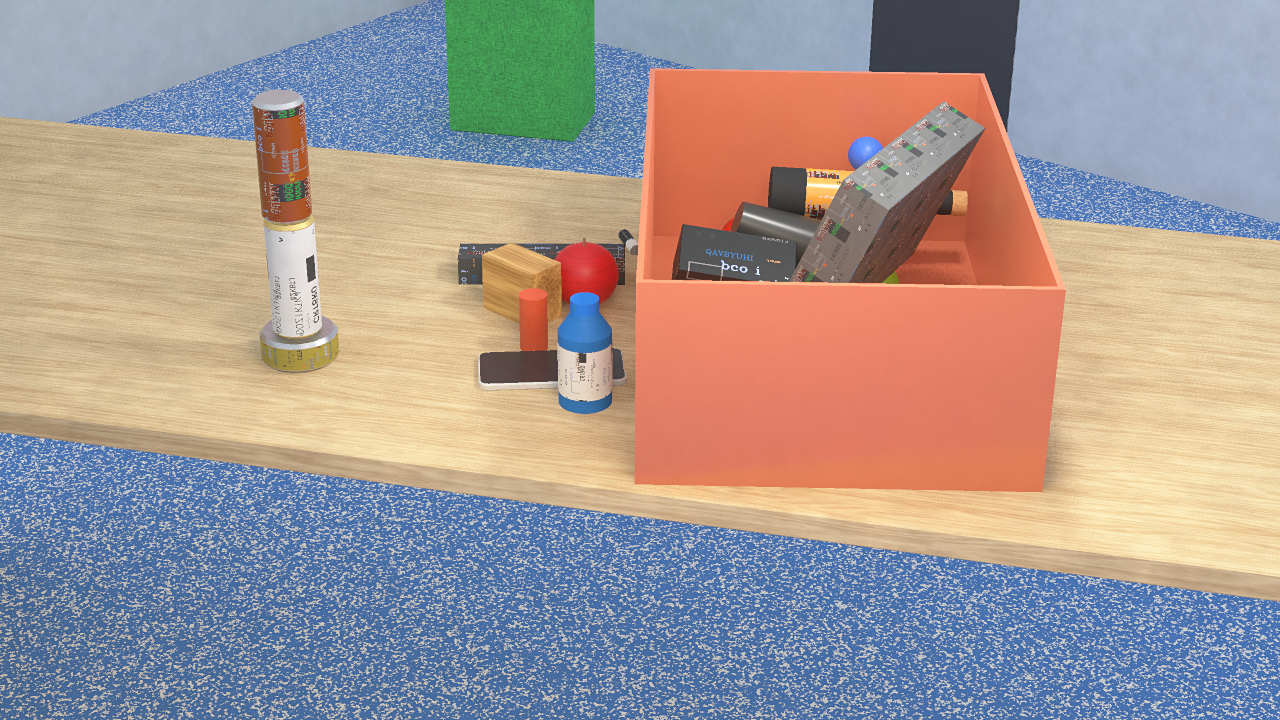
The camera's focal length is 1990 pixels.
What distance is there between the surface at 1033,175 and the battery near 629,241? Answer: About 2.45 m, straight-line.
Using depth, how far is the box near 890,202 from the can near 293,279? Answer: That's roughly 0.64 m.
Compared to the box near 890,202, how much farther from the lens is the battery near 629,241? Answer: About 0.45 m.
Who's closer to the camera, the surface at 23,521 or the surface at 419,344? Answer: Pretty sure it's the surface at 419,344.
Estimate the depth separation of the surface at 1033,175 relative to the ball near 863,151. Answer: Around 2.35 m, I think.
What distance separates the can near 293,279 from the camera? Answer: Roughly 2.12 m from the viewpoint.
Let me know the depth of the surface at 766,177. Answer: That's 2.45 m.
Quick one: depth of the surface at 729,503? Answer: Estimated at 1.93 m.
